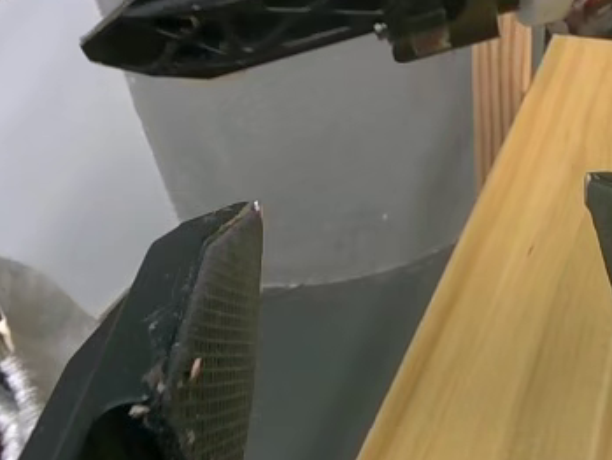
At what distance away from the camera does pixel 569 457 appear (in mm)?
304

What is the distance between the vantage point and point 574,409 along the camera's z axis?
1.045 ft

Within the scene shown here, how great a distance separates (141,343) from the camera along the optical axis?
72mm

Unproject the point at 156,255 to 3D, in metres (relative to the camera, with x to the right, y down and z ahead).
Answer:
(-0.017, 0.003, 0.086)

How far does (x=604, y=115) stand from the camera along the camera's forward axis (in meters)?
0.47

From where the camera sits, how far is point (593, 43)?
1.787 feet

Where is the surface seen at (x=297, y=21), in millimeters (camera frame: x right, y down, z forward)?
(-2, -47, 156)

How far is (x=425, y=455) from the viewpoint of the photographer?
0.32m

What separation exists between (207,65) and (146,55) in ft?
0.05

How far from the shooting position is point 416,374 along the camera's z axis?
0.34 metres

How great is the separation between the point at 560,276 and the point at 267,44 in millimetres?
263

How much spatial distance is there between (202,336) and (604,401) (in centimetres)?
29.4

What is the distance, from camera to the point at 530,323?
1.146ft

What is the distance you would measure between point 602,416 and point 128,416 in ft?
0.98

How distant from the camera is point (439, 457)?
12.47 inches

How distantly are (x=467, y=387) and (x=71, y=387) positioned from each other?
0.952 feet

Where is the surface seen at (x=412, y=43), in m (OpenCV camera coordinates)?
(0.025, -0.044, 0.158)

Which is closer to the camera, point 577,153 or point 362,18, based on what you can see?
point 362,18
